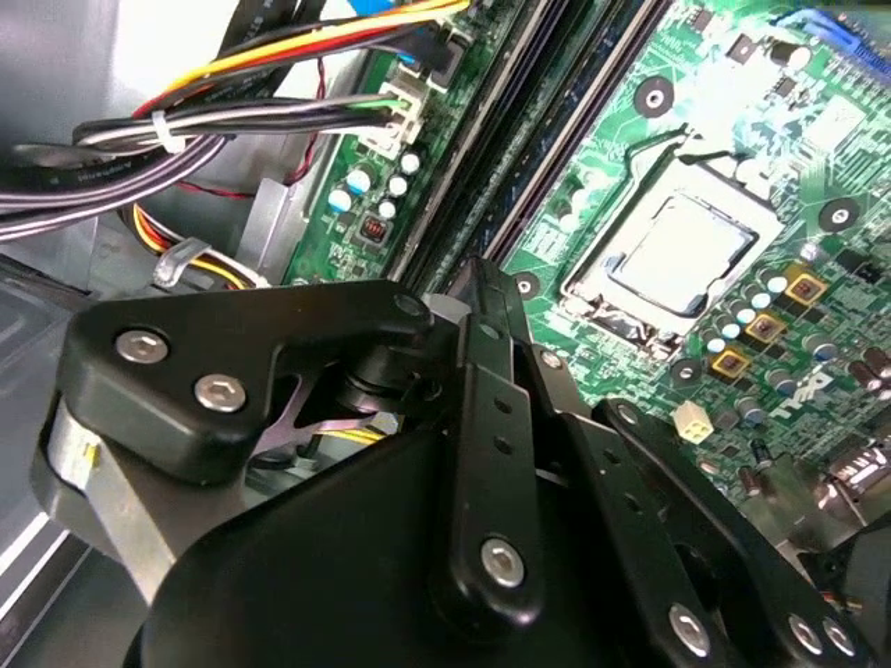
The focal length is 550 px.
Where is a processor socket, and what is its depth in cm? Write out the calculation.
Location: (685, 228)
Opposite edges: (627, 340), (726, 157)
Size in pixels = √((726 − 627)² + (340 − 157)²) = 208 px
Real size ≈ 7.2 cm
Distance from the camera = focal length × real size / size in pixels = 550 × 7.2 / 208 = 19.0 cm
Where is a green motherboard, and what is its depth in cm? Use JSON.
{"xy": [700, 260], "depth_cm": 18.8}
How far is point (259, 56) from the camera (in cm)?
12.1
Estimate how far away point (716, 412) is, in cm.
22.7
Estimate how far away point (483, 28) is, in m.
0.161
